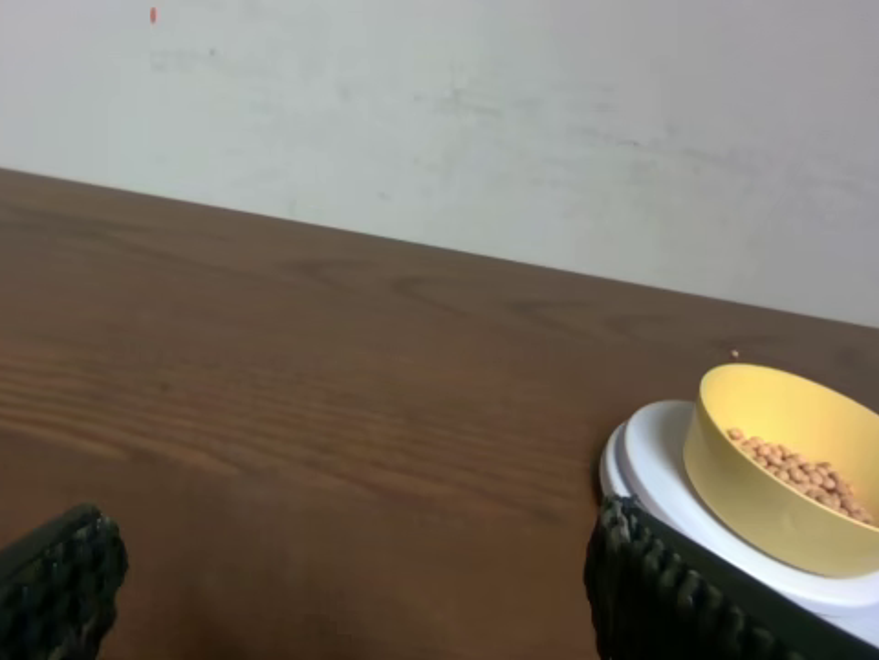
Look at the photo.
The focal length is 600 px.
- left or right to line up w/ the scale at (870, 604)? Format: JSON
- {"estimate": "right"}
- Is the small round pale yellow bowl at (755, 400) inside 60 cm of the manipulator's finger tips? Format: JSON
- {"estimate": true}
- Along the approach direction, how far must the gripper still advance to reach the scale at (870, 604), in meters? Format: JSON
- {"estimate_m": 0.121}
